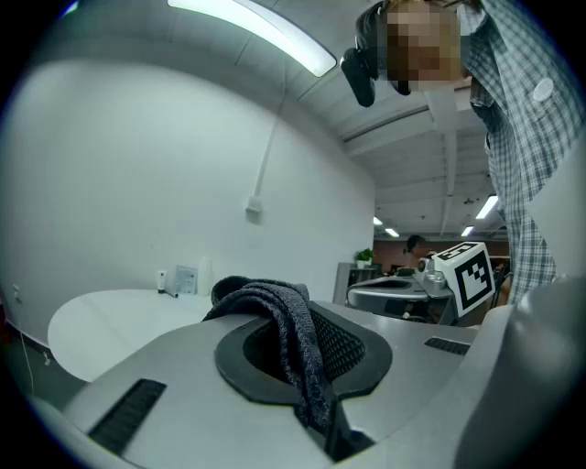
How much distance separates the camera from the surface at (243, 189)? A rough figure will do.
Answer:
0.84 m
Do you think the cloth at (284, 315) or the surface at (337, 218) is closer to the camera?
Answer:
the cloth at (284, 315)
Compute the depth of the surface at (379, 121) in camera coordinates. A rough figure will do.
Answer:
1.14 m
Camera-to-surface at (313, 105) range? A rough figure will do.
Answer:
1.18 m
